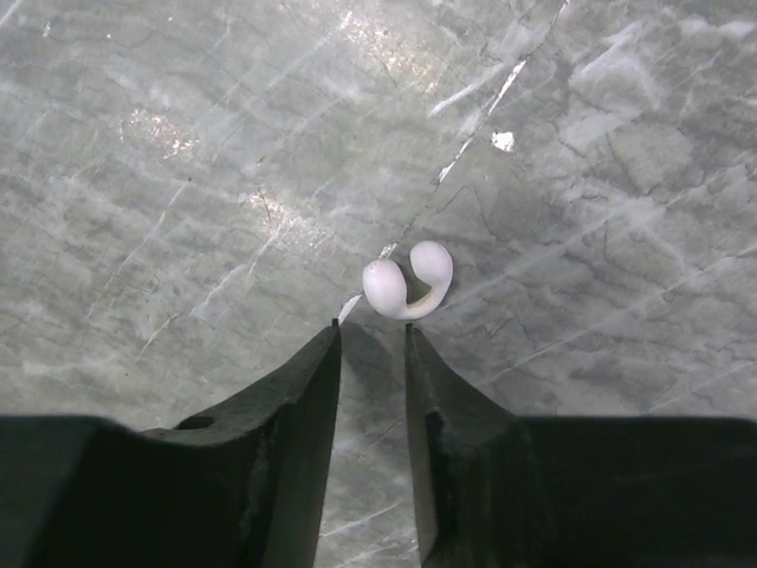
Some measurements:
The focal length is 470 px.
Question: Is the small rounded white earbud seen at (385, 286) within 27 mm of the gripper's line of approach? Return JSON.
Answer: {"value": true}

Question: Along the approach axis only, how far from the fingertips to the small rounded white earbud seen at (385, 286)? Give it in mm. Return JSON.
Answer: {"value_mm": 10}

